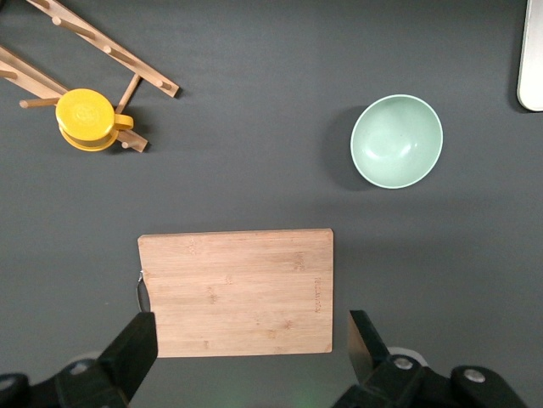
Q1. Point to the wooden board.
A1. column 238, row 290

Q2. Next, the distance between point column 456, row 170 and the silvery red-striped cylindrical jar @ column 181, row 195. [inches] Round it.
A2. Not visible.

